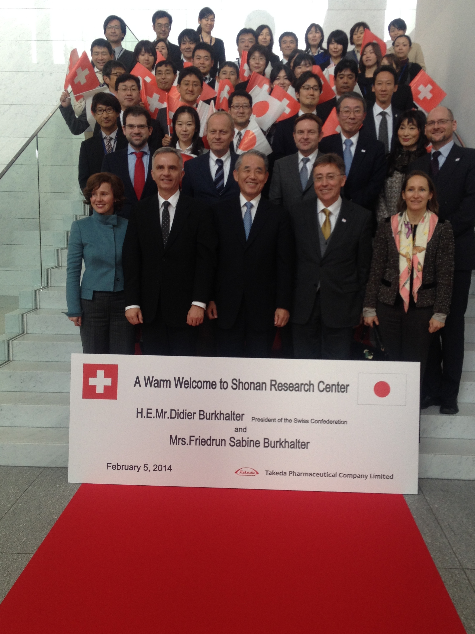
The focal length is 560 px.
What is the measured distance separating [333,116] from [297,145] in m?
0.70

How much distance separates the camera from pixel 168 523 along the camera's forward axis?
240 cm

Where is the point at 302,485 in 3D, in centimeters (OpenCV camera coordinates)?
(31, 81, 267)

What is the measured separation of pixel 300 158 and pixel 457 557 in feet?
7.79

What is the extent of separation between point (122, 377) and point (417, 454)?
57.0 inches

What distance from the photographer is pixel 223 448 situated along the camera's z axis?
2656 millimetres

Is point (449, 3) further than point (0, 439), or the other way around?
point (449, 3)

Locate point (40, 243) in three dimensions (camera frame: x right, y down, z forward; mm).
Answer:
(-1631, -608, 4621)

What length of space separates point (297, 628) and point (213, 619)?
269mm

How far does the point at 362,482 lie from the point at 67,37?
28.7 ft

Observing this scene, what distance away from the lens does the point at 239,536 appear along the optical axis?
231 cm

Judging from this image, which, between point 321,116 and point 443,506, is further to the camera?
point 321,116

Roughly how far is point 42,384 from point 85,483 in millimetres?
1209

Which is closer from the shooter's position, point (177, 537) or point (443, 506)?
point (177, 537)

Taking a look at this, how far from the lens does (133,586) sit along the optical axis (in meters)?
1.98

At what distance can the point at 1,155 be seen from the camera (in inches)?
344

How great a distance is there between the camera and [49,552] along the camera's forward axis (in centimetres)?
223

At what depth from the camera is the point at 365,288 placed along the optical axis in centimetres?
314

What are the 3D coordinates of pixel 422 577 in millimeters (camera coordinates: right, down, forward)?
(696, 974, 2086)

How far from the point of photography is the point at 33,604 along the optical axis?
1910mm

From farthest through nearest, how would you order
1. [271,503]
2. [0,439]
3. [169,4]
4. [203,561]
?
[169,4] → [0,439] → [271,503] → [203,561]

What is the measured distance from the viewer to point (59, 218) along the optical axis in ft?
16.2

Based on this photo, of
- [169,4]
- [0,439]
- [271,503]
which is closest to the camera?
[271,503]
